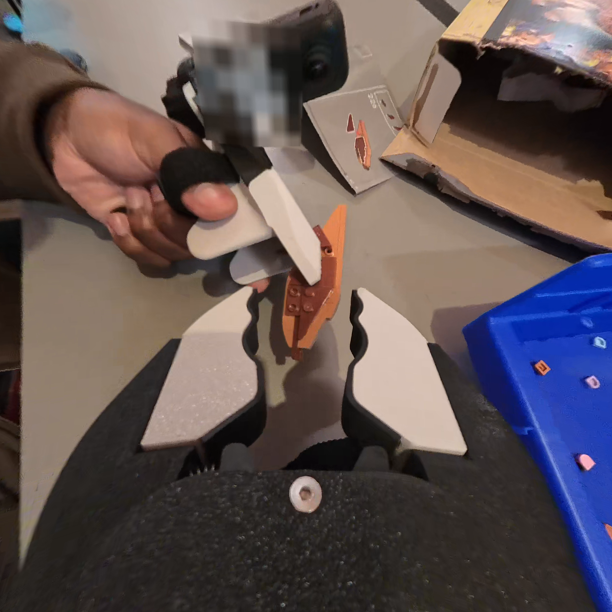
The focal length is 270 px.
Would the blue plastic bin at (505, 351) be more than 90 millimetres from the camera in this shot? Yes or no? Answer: yes
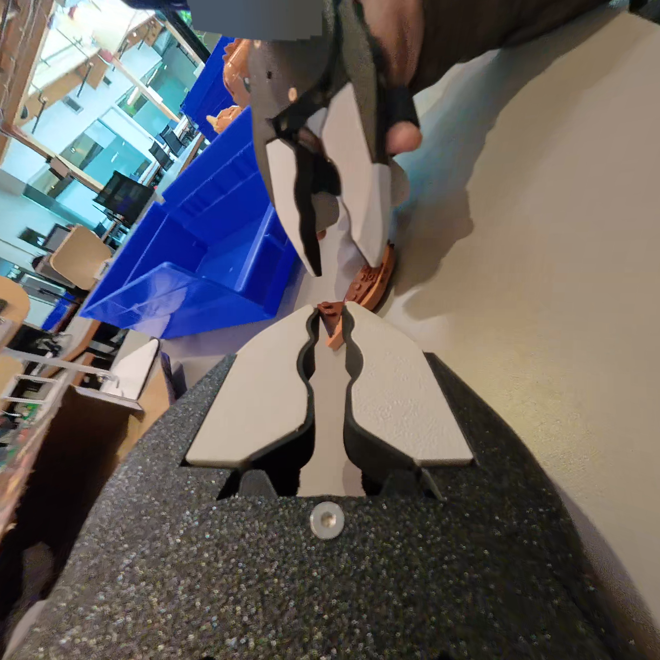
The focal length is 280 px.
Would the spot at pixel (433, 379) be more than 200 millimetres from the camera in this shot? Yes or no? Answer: no
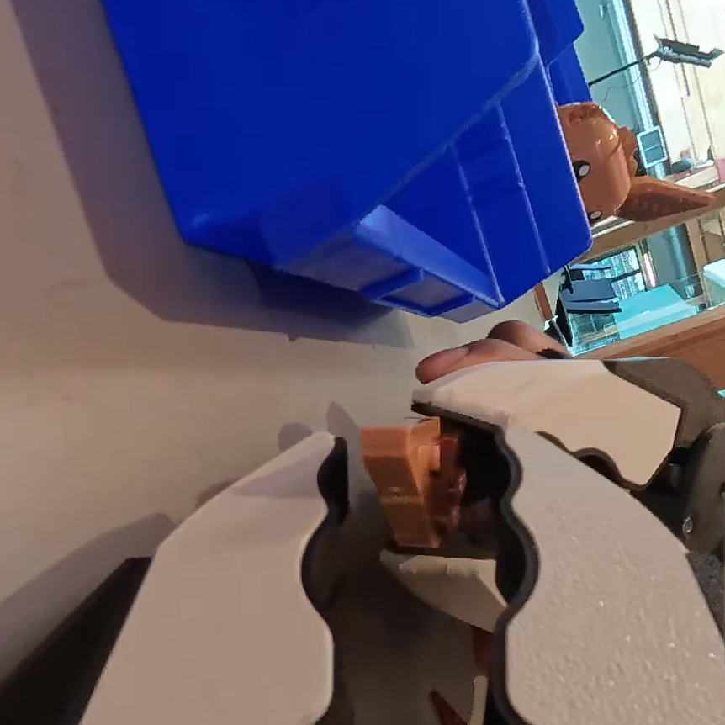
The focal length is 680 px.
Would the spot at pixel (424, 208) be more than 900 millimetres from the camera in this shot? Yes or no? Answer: no
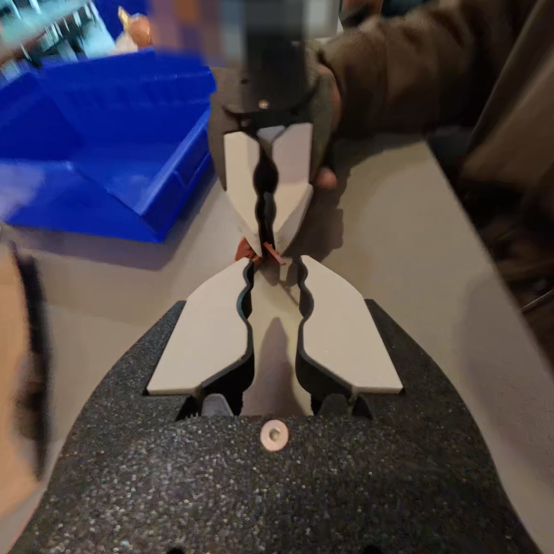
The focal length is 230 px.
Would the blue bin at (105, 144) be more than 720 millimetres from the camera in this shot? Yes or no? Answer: no
